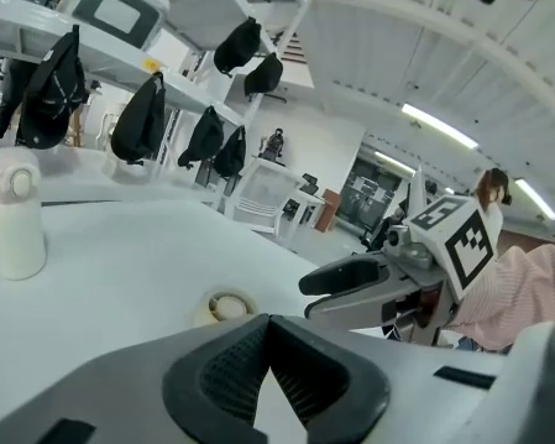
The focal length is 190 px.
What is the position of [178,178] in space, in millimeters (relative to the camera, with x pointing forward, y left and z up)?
(922, 533, 238)

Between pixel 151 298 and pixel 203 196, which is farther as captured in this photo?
pixel 203 196

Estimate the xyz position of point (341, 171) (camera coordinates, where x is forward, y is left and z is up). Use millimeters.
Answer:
(4166, -1488, 1171)

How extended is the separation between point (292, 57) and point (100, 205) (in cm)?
440.5

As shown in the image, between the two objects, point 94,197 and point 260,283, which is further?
point 94,197

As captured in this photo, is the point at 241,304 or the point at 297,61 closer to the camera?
the point at 241,304

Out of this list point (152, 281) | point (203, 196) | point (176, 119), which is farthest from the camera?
point (176, 119)

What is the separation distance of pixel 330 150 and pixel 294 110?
4.176 ft

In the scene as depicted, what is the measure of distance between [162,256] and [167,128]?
1229 millimetres

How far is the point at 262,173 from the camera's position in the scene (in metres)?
1.123

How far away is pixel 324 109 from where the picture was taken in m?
3.909

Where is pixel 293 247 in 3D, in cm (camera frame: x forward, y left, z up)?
(267.8, -23.4, -37.4)

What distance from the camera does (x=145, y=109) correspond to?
0.384 meters

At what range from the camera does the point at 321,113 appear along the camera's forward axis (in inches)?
156.87

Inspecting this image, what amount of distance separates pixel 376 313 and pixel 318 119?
4684mm

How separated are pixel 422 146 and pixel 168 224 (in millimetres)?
4872

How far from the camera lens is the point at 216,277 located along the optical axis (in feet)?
0.960

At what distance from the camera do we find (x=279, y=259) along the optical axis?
47.0 centimetres

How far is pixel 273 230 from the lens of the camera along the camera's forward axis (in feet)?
4.757

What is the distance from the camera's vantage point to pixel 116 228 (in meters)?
0.268

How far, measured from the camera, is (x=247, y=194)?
1198 mm

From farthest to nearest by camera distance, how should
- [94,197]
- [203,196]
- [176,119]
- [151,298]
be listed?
[176,119], [203,196], [94,197], [151,298]

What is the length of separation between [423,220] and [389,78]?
3257mm
